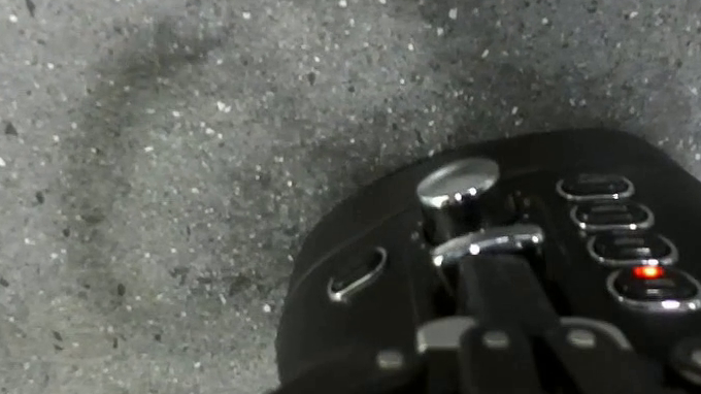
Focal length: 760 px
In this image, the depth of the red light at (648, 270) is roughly 19 centimetres.
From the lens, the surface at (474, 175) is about 20 centimetres away.
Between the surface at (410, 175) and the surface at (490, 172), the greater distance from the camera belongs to the surface at (410, 175).
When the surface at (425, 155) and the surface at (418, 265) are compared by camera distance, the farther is the surface at (425, 155).
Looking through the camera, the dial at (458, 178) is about 20 centimetres away.
